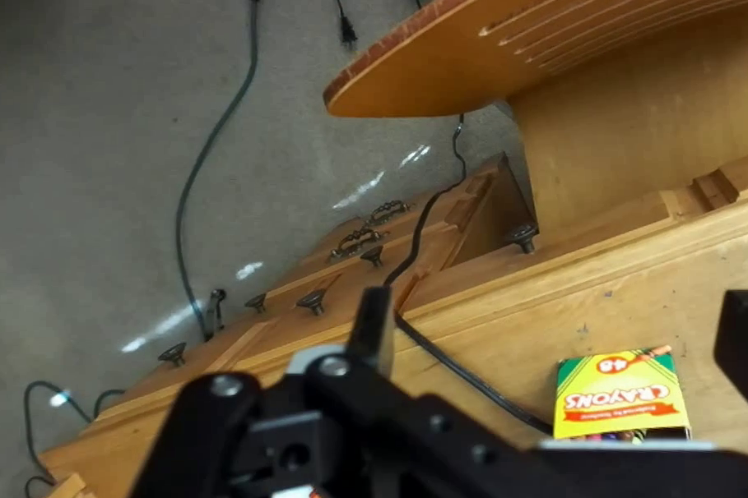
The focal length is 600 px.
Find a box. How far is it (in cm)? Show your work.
Location: (619, 394)
Edges: (555, 400), (681, 391)
Size in pixels = sqrt((681 - 555)^2 + (400 - 391)^2) = 126 px
Real size ≈ 7.3 cm
Distance = focal length * real size / size in pixels = 600 * 7.3 / 126 = 34.8 cm
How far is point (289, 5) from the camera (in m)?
1.148
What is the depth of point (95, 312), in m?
1.522
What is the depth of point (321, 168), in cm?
124.6
